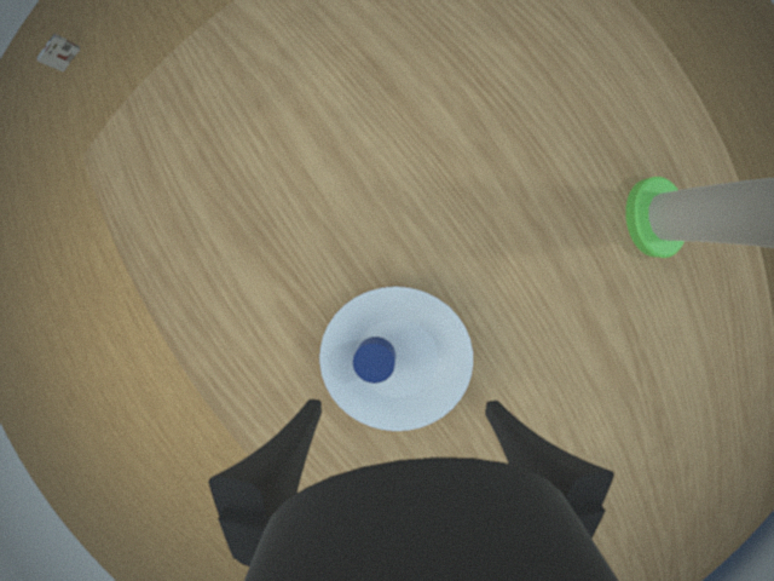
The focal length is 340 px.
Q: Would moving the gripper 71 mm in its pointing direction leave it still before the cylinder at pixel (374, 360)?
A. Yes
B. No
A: A
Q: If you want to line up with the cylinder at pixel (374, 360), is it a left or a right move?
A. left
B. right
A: A
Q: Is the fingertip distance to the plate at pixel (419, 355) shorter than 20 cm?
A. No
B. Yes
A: B
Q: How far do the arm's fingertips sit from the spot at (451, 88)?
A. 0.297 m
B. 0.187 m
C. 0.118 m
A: A
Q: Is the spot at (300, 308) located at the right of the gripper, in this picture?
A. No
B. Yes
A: A
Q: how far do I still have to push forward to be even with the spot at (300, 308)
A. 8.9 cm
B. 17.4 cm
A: B
